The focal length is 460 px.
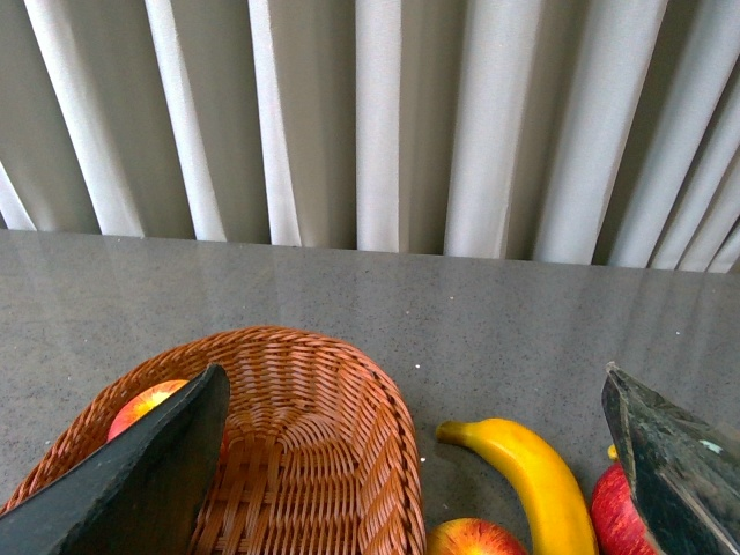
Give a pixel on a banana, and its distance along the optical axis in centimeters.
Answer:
(532, 479), 33.0 centimeters

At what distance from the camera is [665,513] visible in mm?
80

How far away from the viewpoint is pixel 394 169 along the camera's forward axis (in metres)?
0.61

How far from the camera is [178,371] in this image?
0.38 meters

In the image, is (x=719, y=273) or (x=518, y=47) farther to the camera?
(x=719, y=273)

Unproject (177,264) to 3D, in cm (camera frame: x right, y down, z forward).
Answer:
(-27.8, -2.8, 66.5)

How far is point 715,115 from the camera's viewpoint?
548 millimetres

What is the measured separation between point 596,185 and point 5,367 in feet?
2.38

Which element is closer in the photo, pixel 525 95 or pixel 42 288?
pixel 525 95

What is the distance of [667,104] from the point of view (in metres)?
0.56

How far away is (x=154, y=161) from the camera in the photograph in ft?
2.26

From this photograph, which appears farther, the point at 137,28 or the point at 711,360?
the point at 137,28

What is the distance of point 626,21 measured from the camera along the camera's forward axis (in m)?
0.50

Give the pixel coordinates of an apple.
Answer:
(145, 405)

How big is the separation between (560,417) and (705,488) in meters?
0.38

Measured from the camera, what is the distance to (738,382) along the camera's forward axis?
461 mm

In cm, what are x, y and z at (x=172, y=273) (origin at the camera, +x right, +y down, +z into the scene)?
(-27.5, -1.4, 64.2)

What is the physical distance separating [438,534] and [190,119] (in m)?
0.55

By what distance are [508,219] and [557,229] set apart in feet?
0.25
